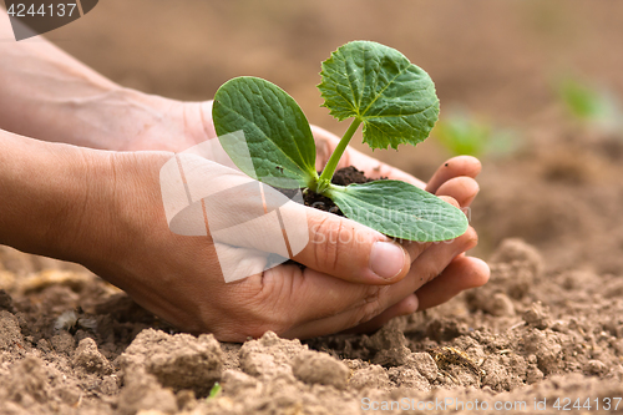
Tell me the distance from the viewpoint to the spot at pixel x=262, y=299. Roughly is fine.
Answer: 310 mm.
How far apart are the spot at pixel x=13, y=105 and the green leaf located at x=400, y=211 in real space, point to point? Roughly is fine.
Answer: 225 mm.
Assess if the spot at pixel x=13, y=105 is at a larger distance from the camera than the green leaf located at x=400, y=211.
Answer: Yes.
